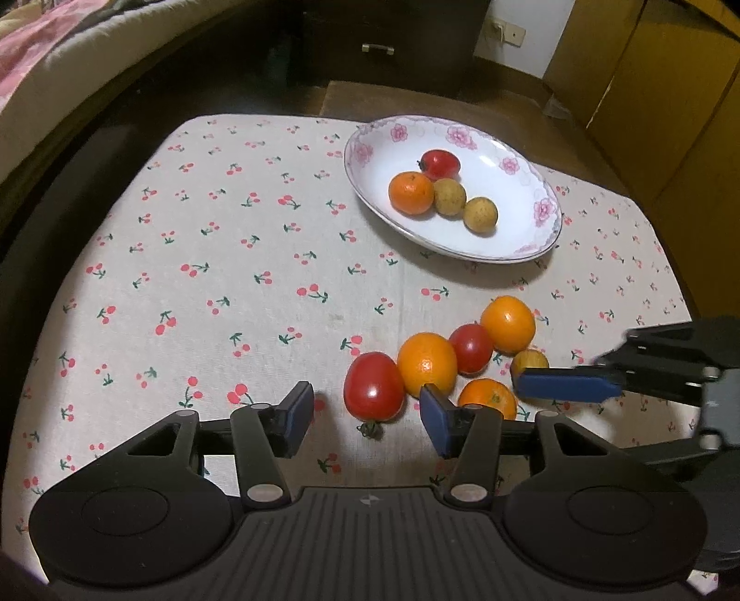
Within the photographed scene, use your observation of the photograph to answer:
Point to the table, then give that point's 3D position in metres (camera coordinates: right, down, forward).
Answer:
(194, 278), at (-0.113, -0.022, 0.204)

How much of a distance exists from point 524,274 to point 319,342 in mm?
169

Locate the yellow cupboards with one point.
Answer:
(648,93)

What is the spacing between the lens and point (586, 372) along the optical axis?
5.72 inches

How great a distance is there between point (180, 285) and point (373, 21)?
3.122 ft

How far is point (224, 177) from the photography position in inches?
10.17

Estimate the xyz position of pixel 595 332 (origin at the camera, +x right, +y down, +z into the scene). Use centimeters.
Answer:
(18.3, 1.6, 23.5)

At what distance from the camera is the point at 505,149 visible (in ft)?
0.964

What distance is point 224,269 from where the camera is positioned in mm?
211

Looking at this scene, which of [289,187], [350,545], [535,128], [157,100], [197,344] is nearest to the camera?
[350,545]

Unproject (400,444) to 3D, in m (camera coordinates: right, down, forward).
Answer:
(0.017, 0.071, 0.175)

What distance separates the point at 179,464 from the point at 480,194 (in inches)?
11.84

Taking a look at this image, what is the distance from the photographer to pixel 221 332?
0.189 meters

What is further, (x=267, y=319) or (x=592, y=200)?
(x=592, y=200)

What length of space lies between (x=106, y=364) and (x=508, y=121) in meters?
0.560

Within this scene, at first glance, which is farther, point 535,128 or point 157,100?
point 535,128

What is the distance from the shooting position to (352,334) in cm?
20.3

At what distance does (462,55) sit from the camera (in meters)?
0.788

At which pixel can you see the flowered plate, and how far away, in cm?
(532, 250), 22.6 cm

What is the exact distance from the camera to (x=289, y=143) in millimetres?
296

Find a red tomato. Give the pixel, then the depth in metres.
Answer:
[373, 386], 0.163 metres
